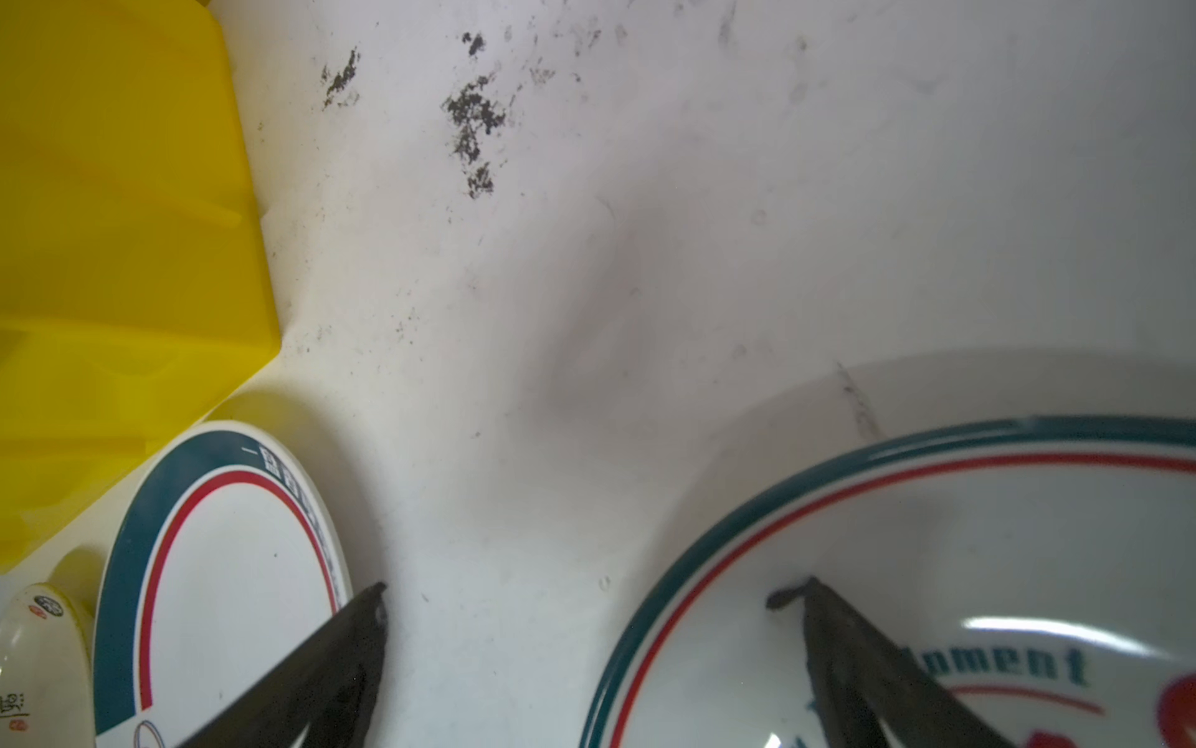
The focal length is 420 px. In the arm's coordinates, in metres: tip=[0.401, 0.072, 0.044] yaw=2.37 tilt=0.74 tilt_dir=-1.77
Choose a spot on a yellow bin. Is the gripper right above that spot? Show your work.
Yellow bin: pixel (139, 323)
Where the gripper would land: (639, 567)
Gap right in the picture ≈ -0.165 m
Gap up in the picture ≈ 0.074 m
Picture right, in the arm's axes = (cos(yaw), sin(yaw)) = (cos(2.37), sin(2.37)) = (-0.717, 0.697)
Picture up, in the arm's axes = (-sin(yaw), cos(yaw)) = (-0.697, -0.717)
Move = gap right * picture right + gap up * picture up = -0.165 * (-0.717, 0.697) + 0.074 * (-0.697, -0.717) = (0.067, -0.168) m
Target = tip + move = (0.401, 0.072) + (0.067, -0.168) = (0.468, -0.096) m
Length of the move = sqrt(0.067^2 + (-0.168)^2) = 0.181 m
Lined up (within 0.02 m)? 0.181 >= 0.02, so no
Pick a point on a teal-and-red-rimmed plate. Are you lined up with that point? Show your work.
Teal-and-red-rimmed plate: pixel (226, 578)
Where the gripper would land: (639, 567)
Gap right in the picture ≈ -0.196 m
Gap up in the picture ≈ -0.024 m
Picture right, in the arm's axes = (cos(yaw), sin(yaw)) = (cos(2.37), sin(2.37)) = (-0.717, 0.697)
Picture up, in the arm's axes = (-sin(yaw), cos(yaw)) = (-0.697, -0.717)
Move = gap right * picture right + gap up * picture up = -0.196 * (-0.717, 0.697) + (-0.024) * (-0.697, -0.717) = (0.157, -0.119) m
Target = tip + move = (0.401, 0.072) + (0.157, -0.119) = (0.558, -0.047) m
Length of the move = sqrt(0.157^2 + (-0.119)^2) = 0.197 m
Lined up (within 0.02 m)? 0.197 >= 0.02, so no
